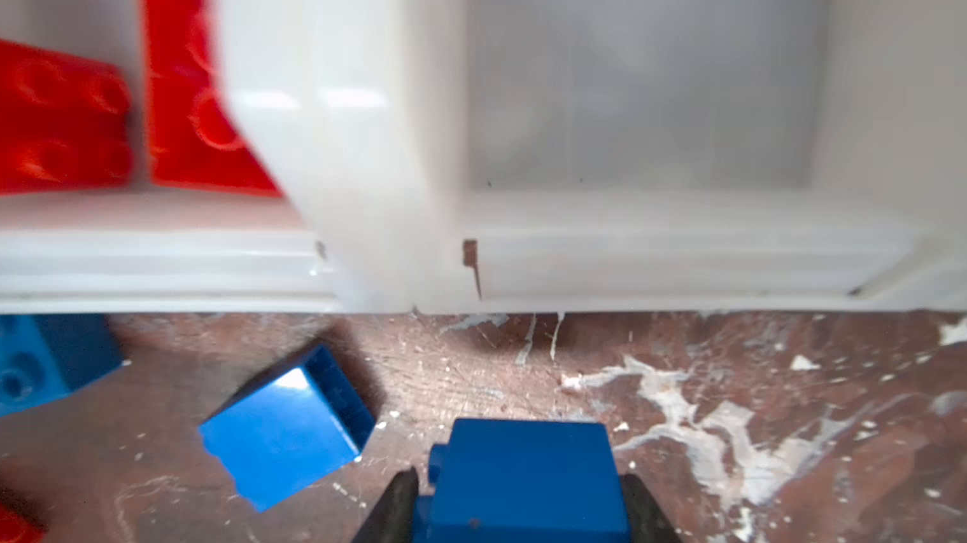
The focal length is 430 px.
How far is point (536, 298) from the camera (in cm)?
9.8
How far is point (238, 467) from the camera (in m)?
0.129
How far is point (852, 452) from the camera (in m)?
0.146
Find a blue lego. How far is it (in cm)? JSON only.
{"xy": [291, 430], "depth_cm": 12.7}
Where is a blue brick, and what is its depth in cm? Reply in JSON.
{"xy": [11, 362], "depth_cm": 11.9}
